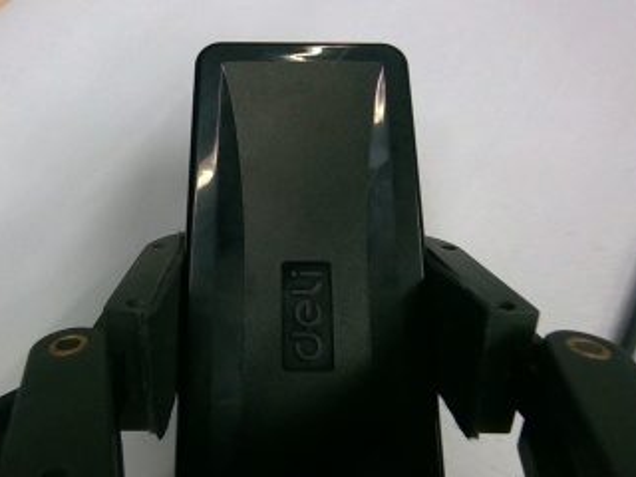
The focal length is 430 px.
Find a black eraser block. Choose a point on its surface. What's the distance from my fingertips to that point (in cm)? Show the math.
Where the fingertips would meet: at (297, 267), depth ≈ 11.4 cm
Black eraser block: at (307, 269), depth ≈ 7.9 cm
Forward = object depth - fingertip depth = 7.9 - 11.4 = -3.5 cm
Right of the fingertips ≈ -0.1 cm
Down from the fingertips ≈ -0.2 cm
Straight-line distance = √(forward² + right² + down²) = √((-3.5)² + (-0.1)² + (-0.2)²) = 3.5 cm
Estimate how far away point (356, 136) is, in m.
0.087
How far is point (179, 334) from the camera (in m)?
0.077
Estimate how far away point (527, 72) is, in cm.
17.0
